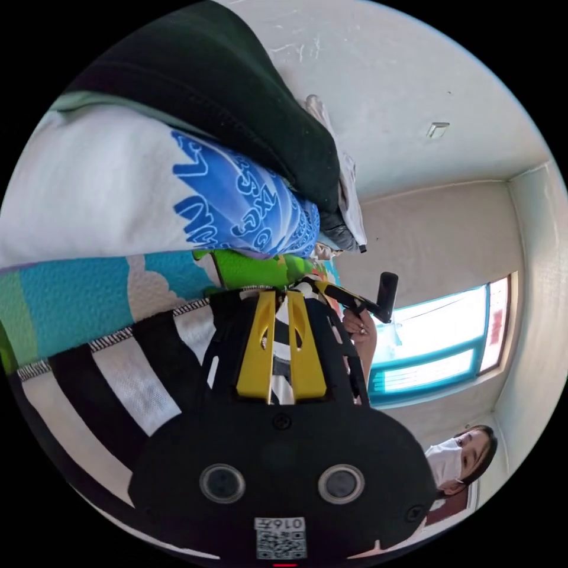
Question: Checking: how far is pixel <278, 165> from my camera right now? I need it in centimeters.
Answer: 11.8 cm

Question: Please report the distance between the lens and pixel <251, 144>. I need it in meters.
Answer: 0.088 m

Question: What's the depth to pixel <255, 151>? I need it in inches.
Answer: 3.9 in

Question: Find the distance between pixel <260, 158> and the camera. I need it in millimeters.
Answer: 109 mm

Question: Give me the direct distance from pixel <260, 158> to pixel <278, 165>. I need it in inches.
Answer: 0.7 in

